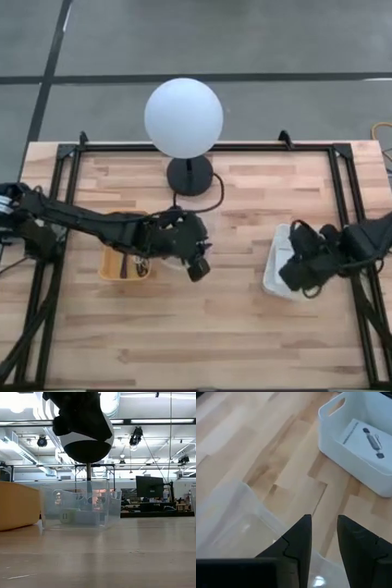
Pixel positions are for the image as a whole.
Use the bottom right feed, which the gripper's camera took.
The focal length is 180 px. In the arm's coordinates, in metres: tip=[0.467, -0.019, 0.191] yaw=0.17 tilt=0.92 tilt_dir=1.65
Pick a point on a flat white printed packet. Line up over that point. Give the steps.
Flat white printed packet: pixel (373, 443)
Going straight down, the gripper lands at: (301, 568)
Gap right in the picture: about 0.126 m
Gap up in the picture: about 0.214 m
Picture right, in the arm's axes = (cos(yaw), sin(yaw)) = (cos(0.17), sin(0.17)) = (0.986, 0.169)
Picture up, in the arm's axes = (-sin(yaw), cos(yaw)) = (-0.169, 0.986)
Move = gap right * picture right + gap up * picture up = 0.126 * (0.986, 0.169) + 0.214 * (-0.169, 0.986) = (0.088, 0.232) m
Target = tip + move = (0.467, -0.019) + (0.088, 0.232) = (0.555, 0.213) m
Distance to move = sqrt(0.088^2 + 0.232^2) = 0.248 m
Lined up before moving (within 0.02 m)? 0.248 >= 0.02, so no
